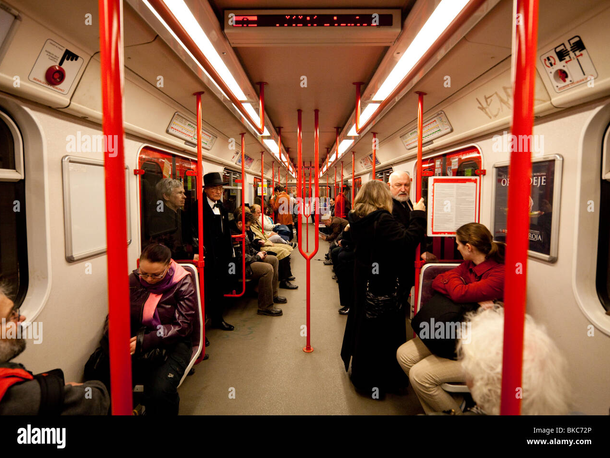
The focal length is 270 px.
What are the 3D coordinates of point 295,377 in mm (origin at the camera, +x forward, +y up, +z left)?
(2767, -1504, 98)

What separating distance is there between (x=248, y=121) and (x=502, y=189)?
3338 millimetres

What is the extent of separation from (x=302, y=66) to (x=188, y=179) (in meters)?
2.57

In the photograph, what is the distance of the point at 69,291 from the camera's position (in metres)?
2.06

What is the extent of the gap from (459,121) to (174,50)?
2.98m

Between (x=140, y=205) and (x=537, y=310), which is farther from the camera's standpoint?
(x=140, y=205)

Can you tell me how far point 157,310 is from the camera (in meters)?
2.23

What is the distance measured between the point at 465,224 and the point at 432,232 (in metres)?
0.36

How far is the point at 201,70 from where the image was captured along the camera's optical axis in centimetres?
230

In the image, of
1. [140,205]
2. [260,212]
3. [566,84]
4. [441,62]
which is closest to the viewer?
[566,84]

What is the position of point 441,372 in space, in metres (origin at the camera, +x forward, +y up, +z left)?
(1.86, -0.98, -0.93)

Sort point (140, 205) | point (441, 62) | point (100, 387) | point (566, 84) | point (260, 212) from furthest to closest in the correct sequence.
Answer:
point (260, 212) > point (140, 205) > point (441, 62) > point (566, 84) > point (100, 387)

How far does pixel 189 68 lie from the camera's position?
2261 millimetres

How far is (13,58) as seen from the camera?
4.81 ft

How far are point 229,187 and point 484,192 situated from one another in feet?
15.8

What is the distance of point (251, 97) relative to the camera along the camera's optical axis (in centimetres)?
312

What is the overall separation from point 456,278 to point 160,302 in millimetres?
2373

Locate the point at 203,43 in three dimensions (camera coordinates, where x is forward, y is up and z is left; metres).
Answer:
(1.97, 1.34, 0.74)

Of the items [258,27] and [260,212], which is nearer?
[258,27]

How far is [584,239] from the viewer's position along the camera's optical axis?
6.20ft

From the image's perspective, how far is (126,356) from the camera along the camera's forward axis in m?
0.79

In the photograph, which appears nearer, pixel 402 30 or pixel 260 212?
pixel 402 30

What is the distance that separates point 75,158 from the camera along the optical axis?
2065 mm
